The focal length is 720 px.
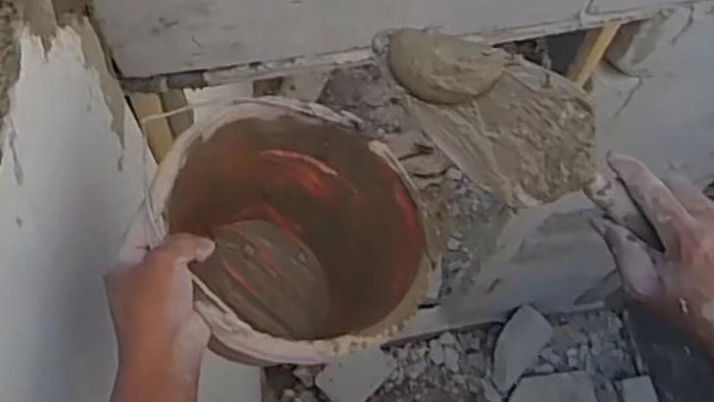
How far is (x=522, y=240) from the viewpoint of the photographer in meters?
1.938

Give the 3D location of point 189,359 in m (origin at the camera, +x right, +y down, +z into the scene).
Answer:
(-0.118, 0.111, 0.510)

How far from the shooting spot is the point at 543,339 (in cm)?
278.2

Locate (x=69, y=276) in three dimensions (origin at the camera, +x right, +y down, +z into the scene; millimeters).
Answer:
(-253, 66, 636)

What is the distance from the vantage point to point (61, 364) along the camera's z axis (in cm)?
59.6

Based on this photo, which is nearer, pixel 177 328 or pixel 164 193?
pixel 177 328

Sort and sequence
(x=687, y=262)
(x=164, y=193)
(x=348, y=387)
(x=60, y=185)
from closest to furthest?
(x=687, y=262) → (x=164, y=193) → (x=60, y=185) → (x=348, y=387)

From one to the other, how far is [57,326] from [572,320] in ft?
8.085

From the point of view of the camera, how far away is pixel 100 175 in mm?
757

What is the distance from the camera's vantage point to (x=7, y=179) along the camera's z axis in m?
0.507

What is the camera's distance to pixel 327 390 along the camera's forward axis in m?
2.701

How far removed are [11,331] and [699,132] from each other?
4.444ft

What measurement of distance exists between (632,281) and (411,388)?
2.346 metres

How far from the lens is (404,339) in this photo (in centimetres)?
282.0

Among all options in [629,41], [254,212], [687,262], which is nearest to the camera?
[687,262]

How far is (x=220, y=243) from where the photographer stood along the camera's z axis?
0.750 metres

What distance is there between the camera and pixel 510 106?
0.495 metres

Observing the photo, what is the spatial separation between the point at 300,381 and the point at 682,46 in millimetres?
1986

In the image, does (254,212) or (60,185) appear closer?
(60,185)

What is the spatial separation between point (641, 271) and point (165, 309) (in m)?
0.335

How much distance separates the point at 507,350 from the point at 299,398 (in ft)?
2.673

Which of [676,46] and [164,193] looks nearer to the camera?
[164,193]

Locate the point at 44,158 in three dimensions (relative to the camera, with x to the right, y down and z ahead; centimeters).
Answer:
(-24.9, -3.4, 57.7)
